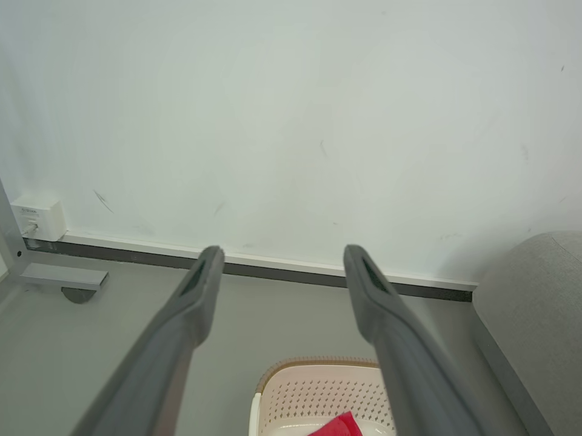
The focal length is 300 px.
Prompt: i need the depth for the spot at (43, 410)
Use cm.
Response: 43.4

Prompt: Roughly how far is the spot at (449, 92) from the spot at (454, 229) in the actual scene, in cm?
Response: 32.7

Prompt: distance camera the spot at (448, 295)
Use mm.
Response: 850

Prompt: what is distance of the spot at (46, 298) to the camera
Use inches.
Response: 23.9

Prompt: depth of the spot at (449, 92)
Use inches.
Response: 22.6

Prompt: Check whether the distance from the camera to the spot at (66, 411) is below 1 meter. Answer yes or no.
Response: yes

